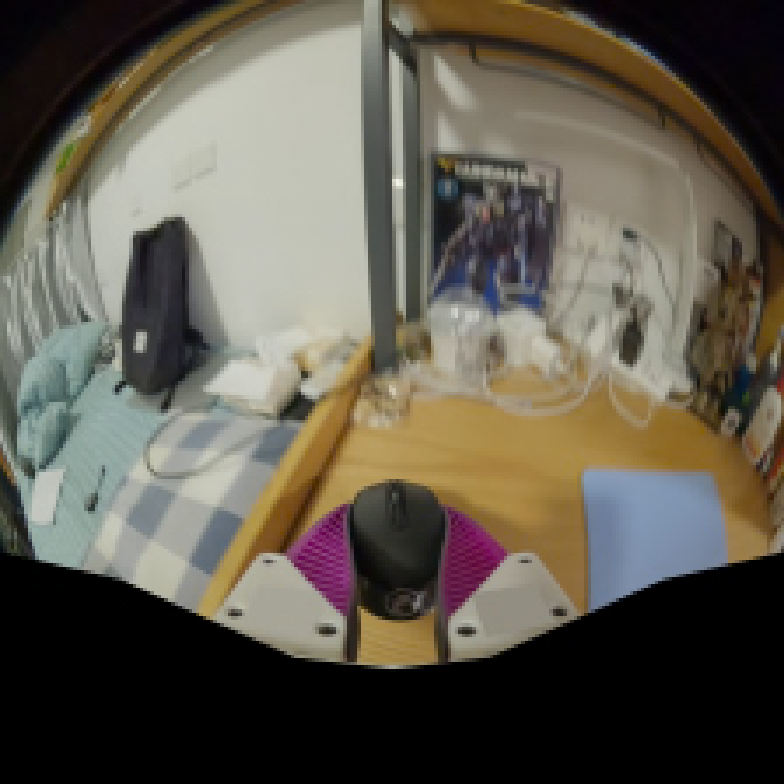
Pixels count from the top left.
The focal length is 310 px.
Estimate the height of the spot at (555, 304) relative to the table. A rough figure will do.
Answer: It's 6 centimetres up.
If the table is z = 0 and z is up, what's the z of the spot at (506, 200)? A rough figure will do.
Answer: It's 24 centimetres up.
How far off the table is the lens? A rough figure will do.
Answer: The camera is at 26 centimetres.
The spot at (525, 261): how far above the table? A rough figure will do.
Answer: Its height is 14 centimetres.
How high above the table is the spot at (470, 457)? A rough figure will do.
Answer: Its height is 0 centimetres.
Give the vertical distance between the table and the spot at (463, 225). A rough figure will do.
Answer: Its height is 19 centimetres.
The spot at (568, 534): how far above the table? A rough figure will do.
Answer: It's 0 centimetres up.
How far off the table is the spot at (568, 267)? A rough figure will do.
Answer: Its height is 13 centimetres.
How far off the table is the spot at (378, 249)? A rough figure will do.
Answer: Its height is 18 centimetres.
